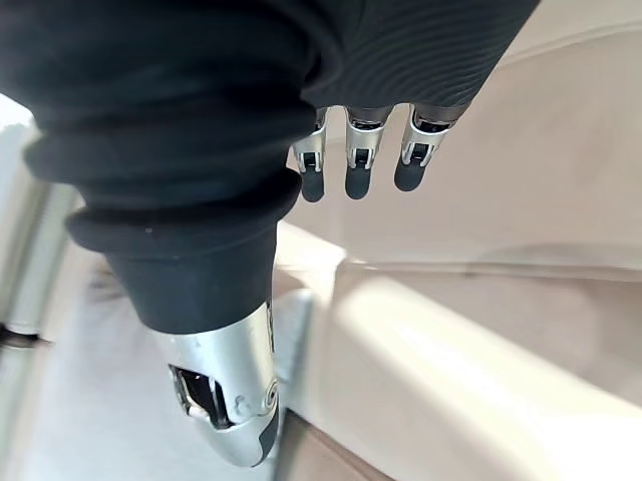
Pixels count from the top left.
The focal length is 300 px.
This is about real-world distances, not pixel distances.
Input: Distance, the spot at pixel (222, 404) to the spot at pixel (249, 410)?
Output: 0.008 m
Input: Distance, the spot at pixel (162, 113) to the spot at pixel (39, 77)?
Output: 0.016 m
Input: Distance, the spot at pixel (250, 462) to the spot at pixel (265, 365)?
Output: 0.032 m
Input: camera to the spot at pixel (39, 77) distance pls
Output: 0.042 m
